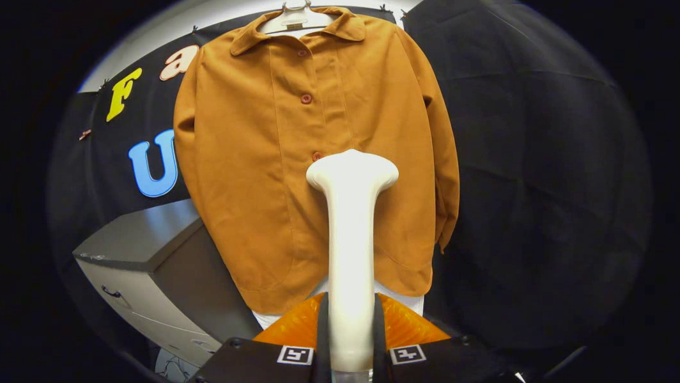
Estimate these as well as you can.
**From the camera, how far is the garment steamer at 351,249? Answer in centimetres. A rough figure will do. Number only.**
13

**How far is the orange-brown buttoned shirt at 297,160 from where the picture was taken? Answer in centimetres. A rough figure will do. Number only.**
28

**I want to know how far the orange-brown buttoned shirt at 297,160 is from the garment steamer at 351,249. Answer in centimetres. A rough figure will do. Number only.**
19

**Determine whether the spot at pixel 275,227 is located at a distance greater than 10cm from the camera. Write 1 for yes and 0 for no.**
1

